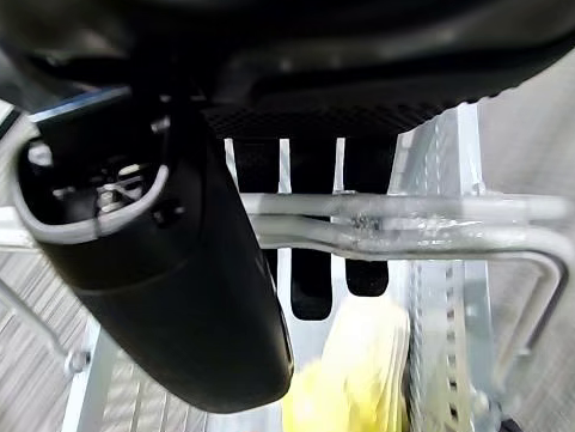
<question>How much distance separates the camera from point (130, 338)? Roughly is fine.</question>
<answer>6 centimeters</answer>
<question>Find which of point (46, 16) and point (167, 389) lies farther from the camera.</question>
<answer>point (167, 389)</answer>
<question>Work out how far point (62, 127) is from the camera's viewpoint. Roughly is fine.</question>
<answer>5 centimeters</answer>
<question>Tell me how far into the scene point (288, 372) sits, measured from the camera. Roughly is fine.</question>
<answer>9 centimeters</answer>
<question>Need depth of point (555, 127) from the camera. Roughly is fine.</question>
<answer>67 centimeters</answer>
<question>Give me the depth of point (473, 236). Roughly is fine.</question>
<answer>9 centimeters</answer>
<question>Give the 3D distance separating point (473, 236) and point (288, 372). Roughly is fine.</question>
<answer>6 centimeters</answer>
